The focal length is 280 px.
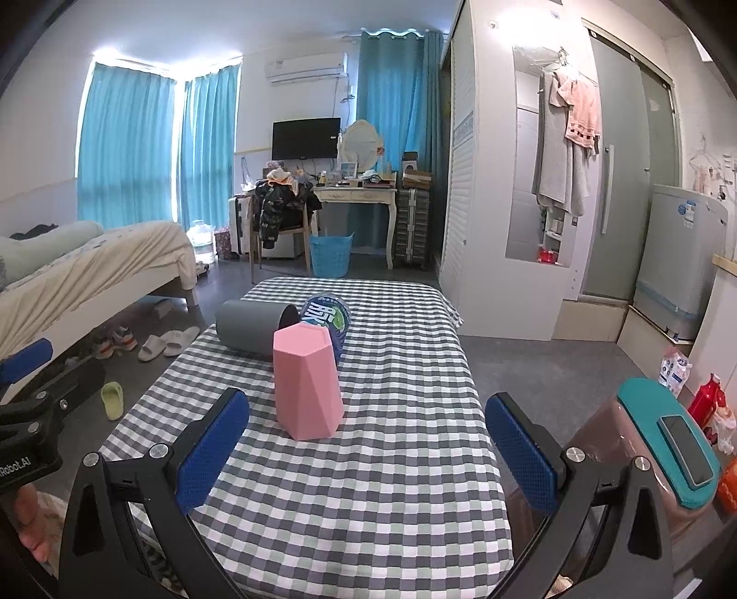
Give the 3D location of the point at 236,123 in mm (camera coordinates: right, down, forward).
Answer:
(-1530, -2176, 2527)

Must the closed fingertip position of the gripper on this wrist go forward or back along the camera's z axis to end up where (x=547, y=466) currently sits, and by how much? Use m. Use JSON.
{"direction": "back", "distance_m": 0.071}

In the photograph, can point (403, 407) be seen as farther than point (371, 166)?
No

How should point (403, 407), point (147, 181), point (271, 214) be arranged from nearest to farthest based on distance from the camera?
point (403, 407)
point (271, 214)
point (147, 181)

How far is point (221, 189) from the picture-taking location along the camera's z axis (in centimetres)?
292.7

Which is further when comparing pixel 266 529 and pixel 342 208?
pixel 342 208

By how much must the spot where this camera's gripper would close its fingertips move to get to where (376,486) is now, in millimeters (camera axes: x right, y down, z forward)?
(6, 107, 70)

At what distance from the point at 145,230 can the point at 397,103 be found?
2.46 m

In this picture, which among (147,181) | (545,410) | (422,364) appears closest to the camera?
(422,364)

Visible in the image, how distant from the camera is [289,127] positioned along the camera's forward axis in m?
2.42

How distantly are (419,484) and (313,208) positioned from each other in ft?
7.29

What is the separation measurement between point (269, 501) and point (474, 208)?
130.9 centimetres

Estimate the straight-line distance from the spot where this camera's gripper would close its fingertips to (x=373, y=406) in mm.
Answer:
170

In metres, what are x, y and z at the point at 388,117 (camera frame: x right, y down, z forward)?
(0.200, -1.897, 2.339)

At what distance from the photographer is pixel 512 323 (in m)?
1.39

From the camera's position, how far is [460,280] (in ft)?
4.58

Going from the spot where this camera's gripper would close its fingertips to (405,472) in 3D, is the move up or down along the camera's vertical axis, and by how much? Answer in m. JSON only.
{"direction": "down", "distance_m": 0.101}

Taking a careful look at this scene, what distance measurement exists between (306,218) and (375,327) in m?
1.74

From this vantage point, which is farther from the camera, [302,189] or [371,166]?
[371,166]

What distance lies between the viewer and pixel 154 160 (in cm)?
234.3

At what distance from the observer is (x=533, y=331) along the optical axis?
139.1cm

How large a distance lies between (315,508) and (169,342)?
1422mm

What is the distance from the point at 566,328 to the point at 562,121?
1136 millimetres

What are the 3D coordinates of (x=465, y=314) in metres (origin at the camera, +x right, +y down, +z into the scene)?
(0.502, 0.025, 1.411)

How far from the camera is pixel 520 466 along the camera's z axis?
71 millimetres

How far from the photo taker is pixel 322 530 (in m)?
0.16

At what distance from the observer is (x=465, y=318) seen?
1416 mm
